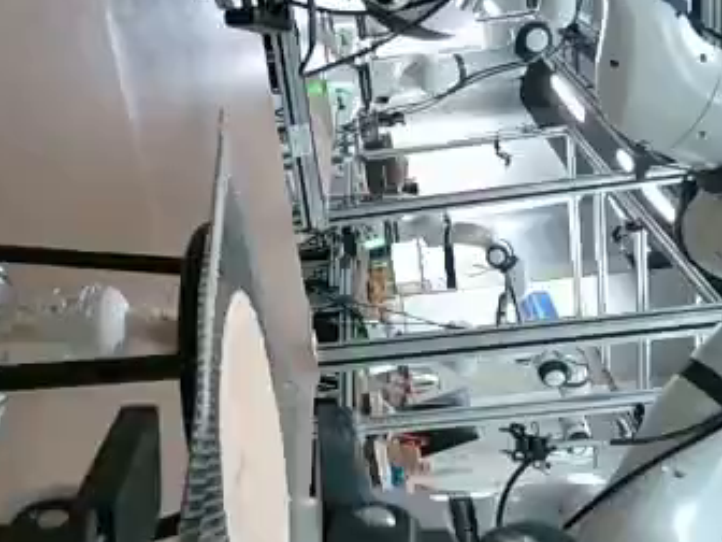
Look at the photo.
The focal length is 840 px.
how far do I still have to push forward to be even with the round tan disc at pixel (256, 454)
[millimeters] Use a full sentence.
Counting only the direction the gripper points, the round tan disc at pixel (256, 454) is ahead of the jaw tips by 54 millimetres.
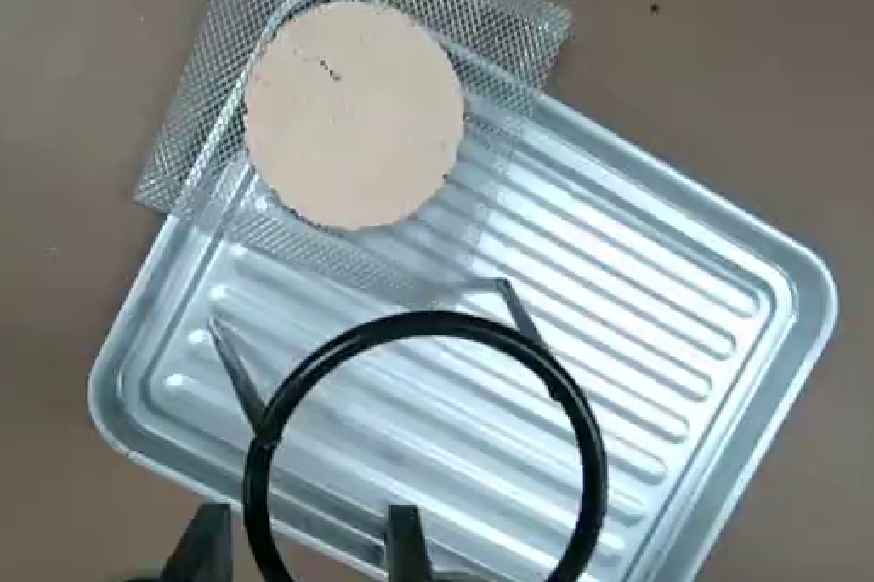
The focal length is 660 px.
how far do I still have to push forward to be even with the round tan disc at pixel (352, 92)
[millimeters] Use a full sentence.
Counting only the direction the gripper points, the round tan disc at pixel (352, 92) is ahead of the jaw tips by 108 millimetres.
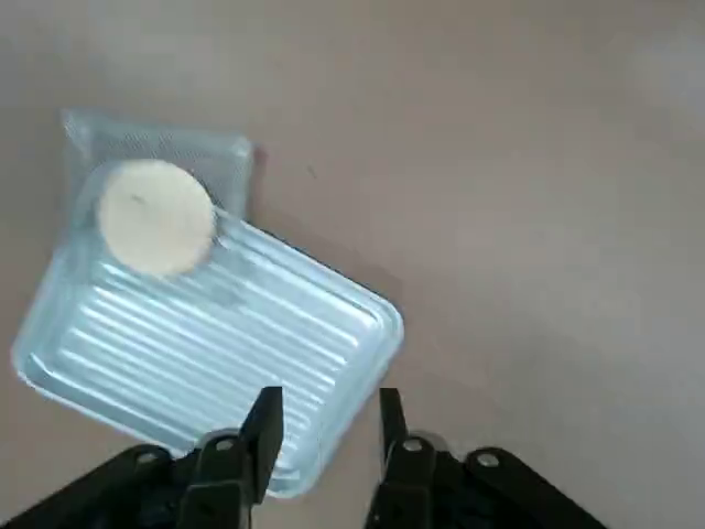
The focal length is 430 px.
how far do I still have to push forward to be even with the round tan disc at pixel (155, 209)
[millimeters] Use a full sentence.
Counting only the direction the gripper points, the round tan disc at pixel (155, 209) is ahead of the jaw tips by 164 millimetres.
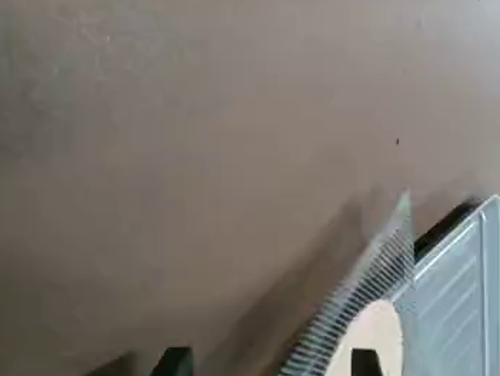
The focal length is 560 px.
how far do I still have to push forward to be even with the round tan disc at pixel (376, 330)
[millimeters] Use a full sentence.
Counting only the direction the gripper points, the round tan disc at pixel (376, 330) is ahead of the jaw tips by 86 millimetres.
